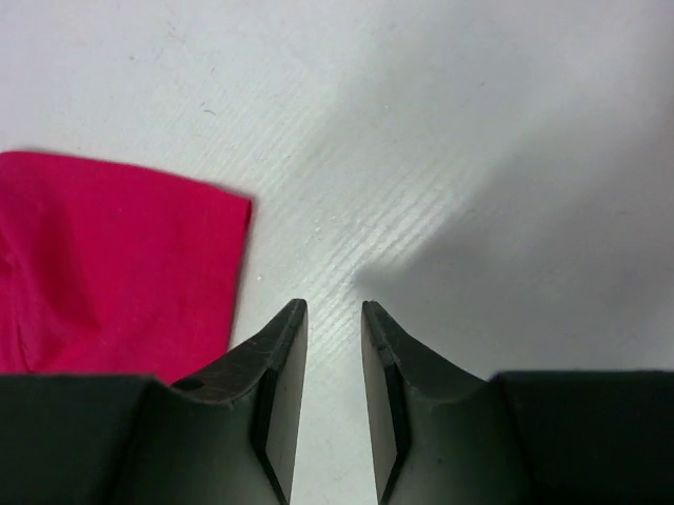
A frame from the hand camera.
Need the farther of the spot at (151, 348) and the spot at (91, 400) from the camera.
The spot at (151, 348)
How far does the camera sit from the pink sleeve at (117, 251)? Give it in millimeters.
Roughly 224 mm
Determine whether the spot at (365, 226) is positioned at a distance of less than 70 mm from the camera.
No
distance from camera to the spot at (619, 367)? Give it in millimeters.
Roughly 145 mm
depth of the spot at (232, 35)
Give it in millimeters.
Roughly 192 mm
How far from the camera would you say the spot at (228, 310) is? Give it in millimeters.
Roughly 200 mm
